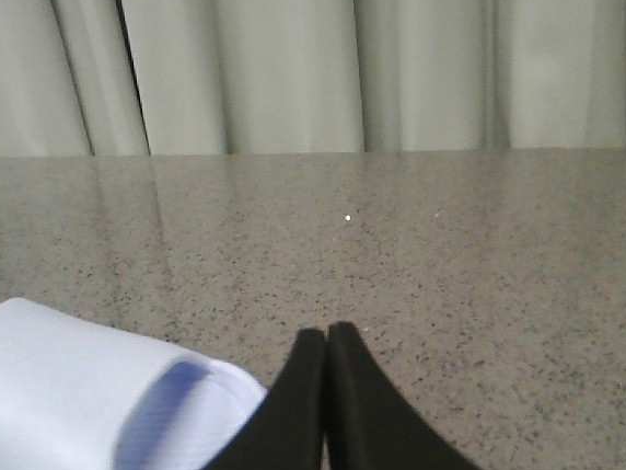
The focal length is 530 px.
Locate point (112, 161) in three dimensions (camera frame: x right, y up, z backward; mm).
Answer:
(-240, 88, -650)

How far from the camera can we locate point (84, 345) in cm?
21.2

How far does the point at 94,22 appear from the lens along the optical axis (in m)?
0.61

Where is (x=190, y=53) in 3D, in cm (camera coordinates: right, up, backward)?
(-14.0, 20.9, -61.7)

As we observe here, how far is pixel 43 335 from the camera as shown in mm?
212

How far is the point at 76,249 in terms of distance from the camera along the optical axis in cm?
41.8

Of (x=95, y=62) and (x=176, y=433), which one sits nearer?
(x=176, y=433)

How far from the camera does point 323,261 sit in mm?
374

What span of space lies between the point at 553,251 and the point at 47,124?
59.5cm

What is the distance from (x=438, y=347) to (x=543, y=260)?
12.9 centimetres

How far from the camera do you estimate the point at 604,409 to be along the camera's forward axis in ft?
0.75

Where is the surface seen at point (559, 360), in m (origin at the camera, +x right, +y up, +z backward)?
(0.120, -0.061, -0.261)

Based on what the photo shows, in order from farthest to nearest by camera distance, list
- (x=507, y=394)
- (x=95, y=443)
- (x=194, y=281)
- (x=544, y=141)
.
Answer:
(x=544, y=141), (x=194, y=281), (x=507, y=394), (x=95, y=443)

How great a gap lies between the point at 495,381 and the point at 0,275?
333mm

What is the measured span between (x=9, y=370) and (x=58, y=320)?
0.04m

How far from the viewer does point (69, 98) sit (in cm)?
65.5

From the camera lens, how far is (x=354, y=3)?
58.8cm

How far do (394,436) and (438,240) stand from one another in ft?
1.09

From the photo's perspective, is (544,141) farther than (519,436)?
Yes

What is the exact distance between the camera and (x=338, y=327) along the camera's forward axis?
0.11 metres

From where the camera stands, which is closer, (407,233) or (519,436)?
(519,436)

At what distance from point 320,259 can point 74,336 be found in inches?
7.50

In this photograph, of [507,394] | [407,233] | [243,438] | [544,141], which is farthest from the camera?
[544,141]
